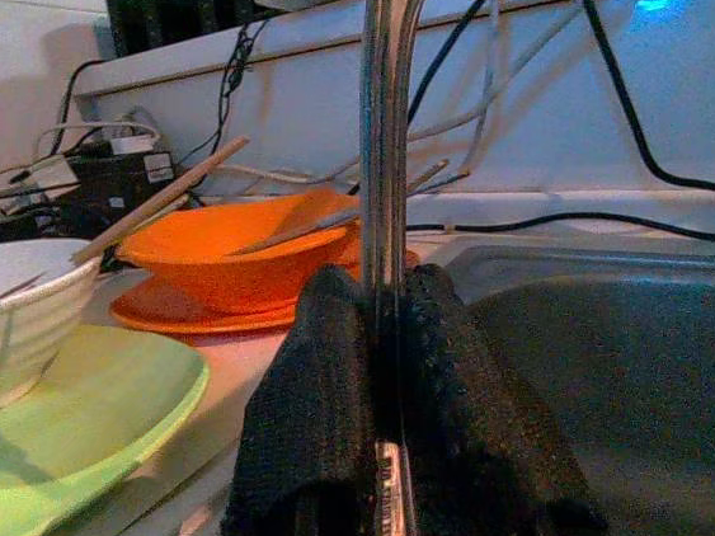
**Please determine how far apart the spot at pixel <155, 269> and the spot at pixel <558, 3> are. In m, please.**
The actual distance between the spot at pixel <155, 269> and the spot at pixel <558, 3> is close to 0.363 m.

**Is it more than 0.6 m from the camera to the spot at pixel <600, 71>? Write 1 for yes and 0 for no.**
0

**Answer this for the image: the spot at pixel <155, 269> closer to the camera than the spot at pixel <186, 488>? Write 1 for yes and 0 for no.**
0

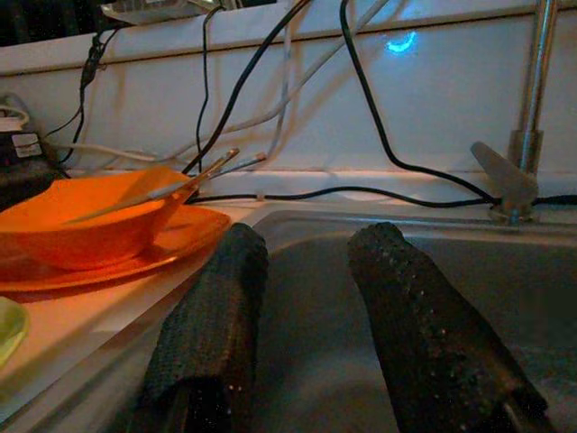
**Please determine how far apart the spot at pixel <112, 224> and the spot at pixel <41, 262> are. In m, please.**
The actual distance between the spot at pixel <112, 224> and the spot at pixel <41, 262> is close to 0.085 m.

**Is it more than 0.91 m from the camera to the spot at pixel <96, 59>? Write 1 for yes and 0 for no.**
0

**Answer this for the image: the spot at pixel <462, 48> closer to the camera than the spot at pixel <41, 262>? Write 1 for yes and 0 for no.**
0

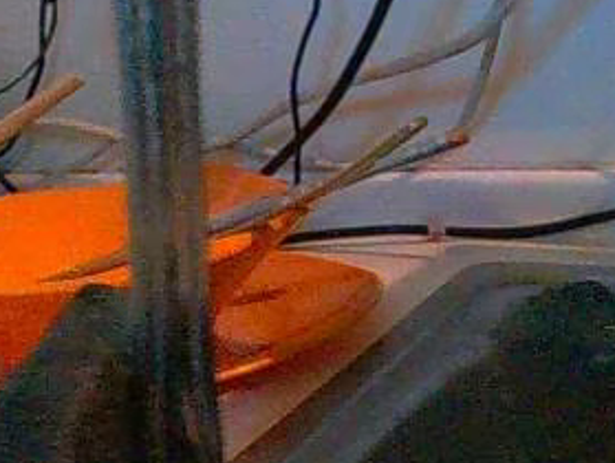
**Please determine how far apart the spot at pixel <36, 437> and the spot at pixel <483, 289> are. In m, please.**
The actual distance between the spot at pixel <36, 437> and the spot at pixel <483, 289> is close to 0.356 m.

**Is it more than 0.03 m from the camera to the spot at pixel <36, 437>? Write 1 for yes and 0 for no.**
1

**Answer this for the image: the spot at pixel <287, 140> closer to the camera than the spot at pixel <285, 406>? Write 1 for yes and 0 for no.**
0

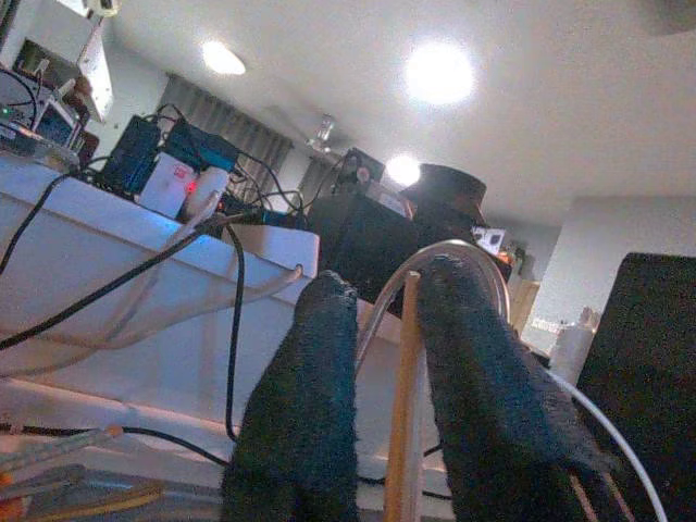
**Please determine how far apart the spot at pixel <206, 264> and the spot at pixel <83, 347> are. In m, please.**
The actual distance between the spot at pixel <206, 264> and the spot at pixel <83, 347> is close to 0.136 m.

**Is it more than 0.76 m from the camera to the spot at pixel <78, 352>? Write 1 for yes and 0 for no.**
0

